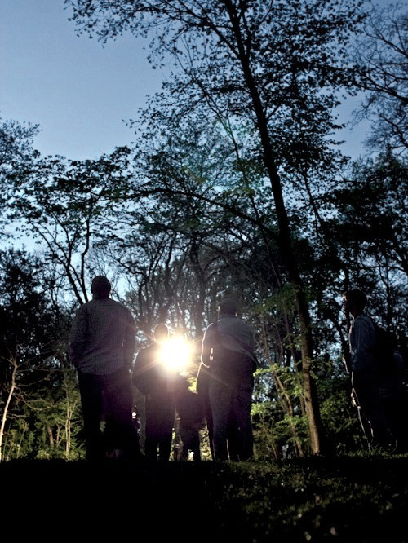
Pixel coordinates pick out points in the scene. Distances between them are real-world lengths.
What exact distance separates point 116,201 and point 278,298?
432 cm

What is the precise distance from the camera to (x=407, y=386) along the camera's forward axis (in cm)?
1386

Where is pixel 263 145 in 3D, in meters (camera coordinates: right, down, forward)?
(1.52, -3.24, 11.05)

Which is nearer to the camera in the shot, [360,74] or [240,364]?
[240,364]

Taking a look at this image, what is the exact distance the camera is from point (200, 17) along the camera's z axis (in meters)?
12.0

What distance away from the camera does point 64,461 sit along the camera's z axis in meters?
4.38

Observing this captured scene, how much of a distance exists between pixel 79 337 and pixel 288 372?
28.2 ft

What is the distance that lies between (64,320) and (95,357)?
82.0ft

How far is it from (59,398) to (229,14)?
25066 millimetres

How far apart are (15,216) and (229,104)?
27.8ft

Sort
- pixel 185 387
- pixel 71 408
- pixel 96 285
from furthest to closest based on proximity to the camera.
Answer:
1. pixel 71 408
2. pixel 185 387
3. pixel 96 285

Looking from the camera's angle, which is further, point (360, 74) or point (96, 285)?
point (360, 74)

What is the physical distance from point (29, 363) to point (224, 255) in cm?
1515

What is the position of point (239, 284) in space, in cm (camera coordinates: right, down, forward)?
(210, 75, 2545)

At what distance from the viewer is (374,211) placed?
64.8ft

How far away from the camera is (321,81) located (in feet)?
37.1

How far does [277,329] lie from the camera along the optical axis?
62.3 feet

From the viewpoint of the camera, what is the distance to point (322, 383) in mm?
11711

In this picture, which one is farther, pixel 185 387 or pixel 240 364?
pixel 185 387

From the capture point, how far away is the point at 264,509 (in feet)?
7.91

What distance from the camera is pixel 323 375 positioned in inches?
465

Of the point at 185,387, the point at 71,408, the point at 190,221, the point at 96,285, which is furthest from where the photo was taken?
the point at 71,408

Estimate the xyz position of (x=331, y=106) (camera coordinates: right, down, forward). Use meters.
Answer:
(3.37, -4.37, 11.35)
